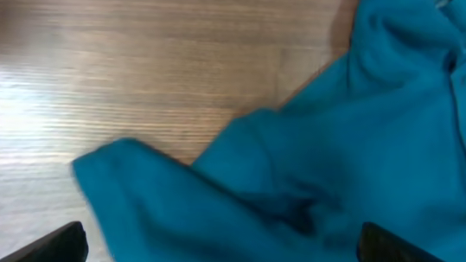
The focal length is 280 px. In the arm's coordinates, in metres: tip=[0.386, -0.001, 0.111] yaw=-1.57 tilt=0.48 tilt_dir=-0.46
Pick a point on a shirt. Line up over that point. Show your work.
Shirt: pixel (376, 150)
Where the gripper would land: (186, 175)
Offset right in the image: about 0.167 m
Offset up in the image: about 0.019 m
Image right, in the arm's axes = (cos(yaw), sin(yaw)) = (cos(-1.57), sin(-1.57)) = (0.001, -1.000)
Image up, in the arm's axes = (-sin(yaw), cos(yaw)) = (1.000, 0.001)
Move = offset right * image right + offset up * image up = 0.167 * (0.001, -1.000) + 0.019 * (1.000, 0.001) = (0.019, -0.167) m
Target = tip + move = (0.386, -0.001) + (0.019, -0.167) = (0.405, -0.168) m
Length of the move = sqrt(0.019^2 + (-0.167)^2) = 0.168 m
Lined up before the move (within 0.02 m)? 0.168 >= 0.02, so no
